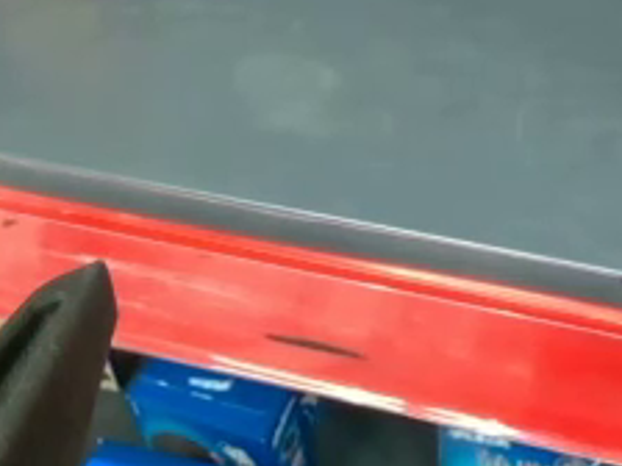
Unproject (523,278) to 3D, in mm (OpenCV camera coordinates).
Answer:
(54, 12, 224)

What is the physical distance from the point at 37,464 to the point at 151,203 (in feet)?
0.55

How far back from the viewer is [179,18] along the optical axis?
32.0cm

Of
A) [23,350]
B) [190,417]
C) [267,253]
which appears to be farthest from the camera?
[190,417]

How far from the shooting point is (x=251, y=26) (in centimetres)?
31.1

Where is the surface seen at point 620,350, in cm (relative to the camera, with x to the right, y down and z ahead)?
(7.5, 2.9, 21.3)

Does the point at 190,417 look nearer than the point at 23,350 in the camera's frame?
No

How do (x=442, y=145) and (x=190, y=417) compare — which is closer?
(x=442, y=145)

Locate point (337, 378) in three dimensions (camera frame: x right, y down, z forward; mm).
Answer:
(8, 41, 251)

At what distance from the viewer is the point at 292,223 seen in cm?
24.4

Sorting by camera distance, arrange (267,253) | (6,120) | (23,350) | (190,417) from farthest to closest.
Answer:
(190,417)
(6,120)
(267,253)
(23,350)

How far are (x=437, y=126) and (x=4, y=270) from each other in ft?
0.44

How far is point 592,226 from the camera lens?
0.745ft

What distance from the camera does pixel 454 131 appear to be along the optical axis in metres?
0.26

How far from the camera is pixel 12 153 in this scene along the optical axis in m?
0.27

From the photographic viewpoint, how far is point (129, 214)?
10.15 inches

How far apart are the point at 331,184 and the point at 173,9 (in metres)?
0.11

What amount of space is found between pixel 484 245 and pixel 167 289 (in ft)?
0.30

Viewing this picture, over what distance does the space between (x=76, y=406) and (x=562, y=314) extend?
0.14 m

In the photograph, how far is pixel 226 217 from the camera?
251 mm

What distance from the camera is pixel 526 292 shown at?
0.720 ft

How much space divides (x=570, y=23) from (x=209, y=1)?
0.12 metres
